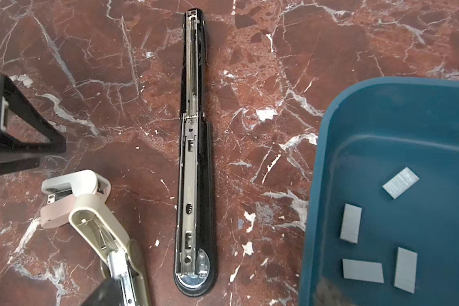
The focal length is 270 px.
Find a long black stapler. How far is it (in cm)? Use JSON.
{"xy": [194, 163], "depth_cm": 24.9}
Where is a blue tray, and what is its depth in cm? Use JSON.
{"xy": [319, 184], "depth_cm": 18.0}
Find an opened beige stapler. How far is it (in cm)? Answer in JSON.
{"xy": [112, 255], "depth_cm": 23.3}
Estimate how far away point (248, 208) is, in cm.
24.9
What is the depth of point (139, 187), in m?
0.280
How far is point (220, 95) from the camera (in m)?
0.308
